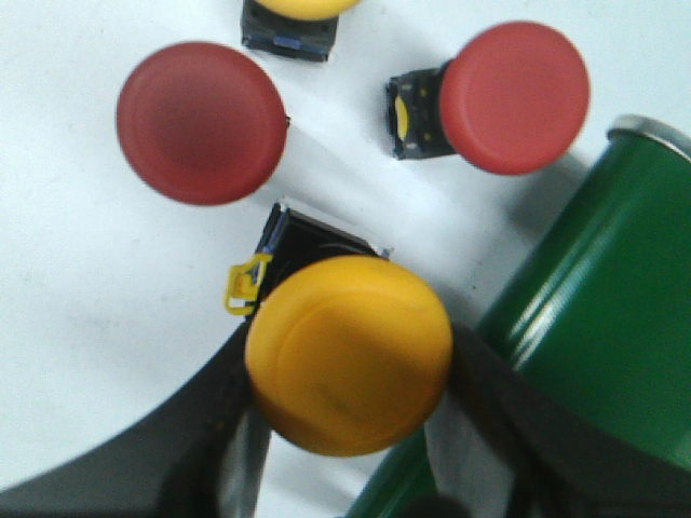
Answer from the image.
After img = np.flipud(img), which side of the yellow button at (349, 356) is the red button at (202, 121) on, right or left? left
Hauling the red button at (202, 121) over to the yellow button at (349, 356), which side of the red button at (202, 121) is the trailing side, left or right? left
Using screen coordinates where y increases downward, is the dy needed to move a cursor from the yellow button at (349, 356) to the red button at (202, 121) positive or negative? negative
